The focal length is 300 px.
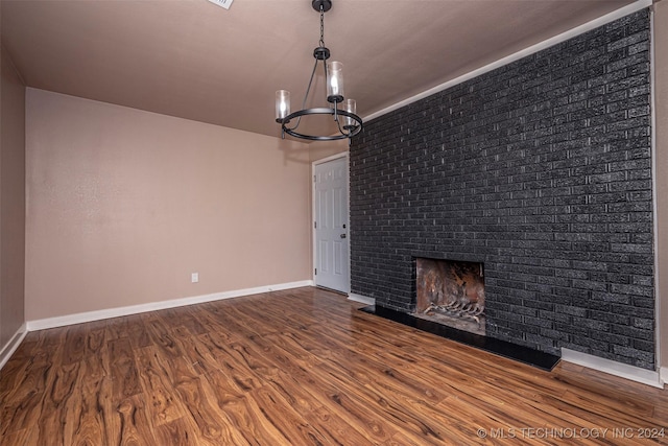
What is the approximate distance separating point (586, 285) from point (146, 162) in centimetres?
468

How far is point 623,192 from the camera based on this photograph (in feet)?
6.68

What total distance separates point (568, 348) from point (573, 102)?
1.84m

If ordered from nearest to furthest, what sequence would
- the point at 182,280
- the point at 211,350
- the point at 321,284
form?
the point at 211,350
the point at 182,280
the point at 321,284

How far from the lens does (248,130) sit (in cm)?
457

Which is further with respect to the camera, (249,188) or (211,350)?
(249,188)

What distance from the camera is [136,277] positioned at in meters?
3.73

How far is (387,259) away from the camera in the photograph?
3750 mm

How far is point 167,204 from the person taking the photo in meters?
3.99

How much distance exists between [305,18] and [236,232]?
3.18 metres

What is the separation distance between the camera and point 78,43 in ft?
7.75

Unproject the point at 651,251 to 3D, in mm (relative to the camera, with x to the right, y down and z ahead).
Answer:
(2041, 181, 1943)

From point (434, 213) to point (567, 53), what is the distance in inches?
64.8

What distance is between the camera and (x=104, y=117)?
11.7 ft

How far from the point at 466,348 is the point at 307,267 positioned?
315 cm

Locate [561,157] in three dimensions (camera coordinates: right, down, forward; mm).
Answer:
(1737, -503, 2314)

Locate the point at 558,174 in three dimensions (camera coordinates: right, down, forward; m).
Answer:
(1.73, -0.37, 2.32)

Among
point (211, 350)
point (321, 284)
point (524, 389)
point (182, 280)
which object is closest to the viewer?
point (524, 389)

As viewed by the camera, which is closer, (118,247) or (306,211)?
(118,247)

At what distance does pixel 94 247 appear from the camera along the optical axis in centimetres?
347

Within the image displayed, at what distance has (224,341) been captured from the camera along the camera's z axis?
280cm

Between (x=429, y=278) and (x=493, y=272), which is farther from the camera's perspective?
(x=429, y=278)

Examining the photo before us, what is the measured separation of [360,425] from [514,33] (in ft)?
9.49
